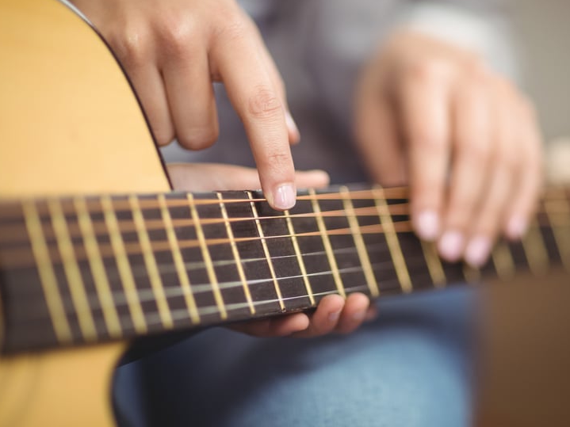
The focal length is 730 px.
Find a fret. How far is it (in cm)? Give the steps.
Location: (73, 271)
Opposite edges: (52, 198), (92, 341)
Size in the image = sqrt((92 - 52)**2 + (341 - 198)**2) = 148 px
Physical size ~ 4.7 cm
Distance = focal length * physical size / size in the image = 730 * 4.7 / 148 = 23.2 cm
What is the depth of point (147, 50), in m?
0.256
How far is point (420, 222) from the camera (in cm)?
35.3
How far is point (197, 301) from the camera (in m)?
0.253
